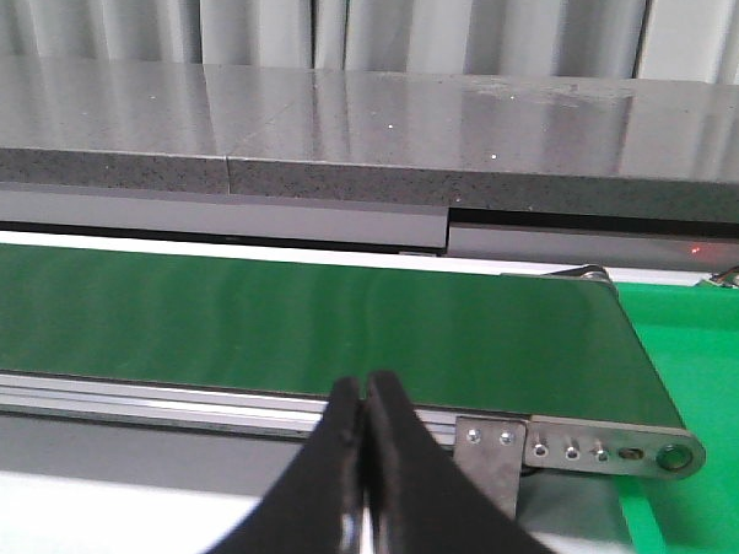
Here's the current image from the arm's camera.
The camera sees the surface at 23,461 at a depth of 14 in.
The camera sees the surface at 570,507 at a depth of 13 in.
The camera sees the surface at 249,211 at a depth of 24 in.
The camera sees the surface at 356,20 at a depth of 45 in.
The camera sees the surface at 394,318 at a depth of 15 in.
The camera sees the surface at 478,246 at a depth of 25 in.
